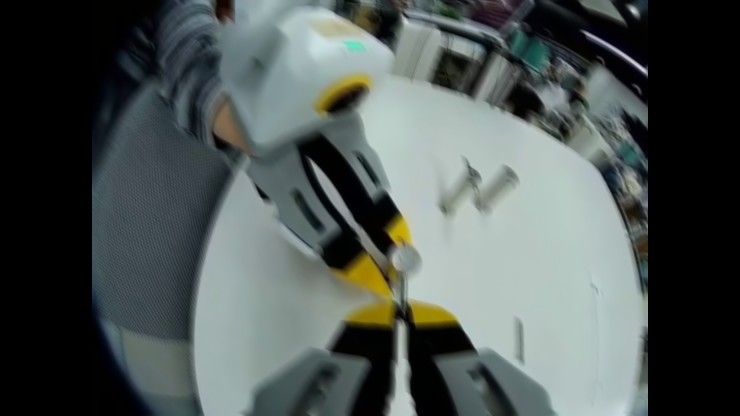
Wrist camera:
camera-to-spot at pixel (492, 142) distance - 321 mm
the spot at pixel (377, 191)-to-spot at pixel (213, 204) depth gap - 59 mm
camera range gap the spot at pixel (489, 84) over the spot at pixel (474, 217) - 1198 mm
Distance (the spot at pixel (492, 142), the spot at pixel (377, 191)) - 306 mm
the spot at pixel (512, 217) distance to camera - 231 mm
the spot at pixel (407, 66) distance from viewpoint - 1556 mm
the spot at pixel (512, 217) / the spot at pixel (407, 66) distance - 1881 mm
